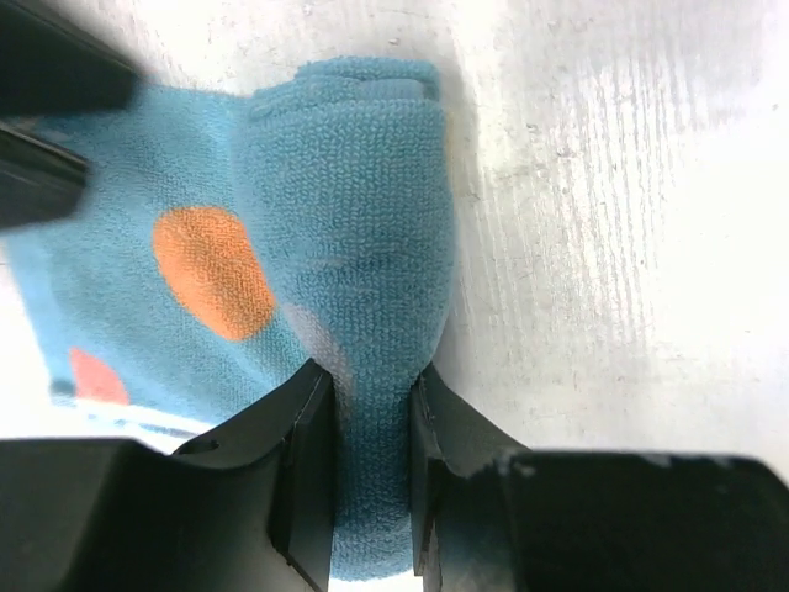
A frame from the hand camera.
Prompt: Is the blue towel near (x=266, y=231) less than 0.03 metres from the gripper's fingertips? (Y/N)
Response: N

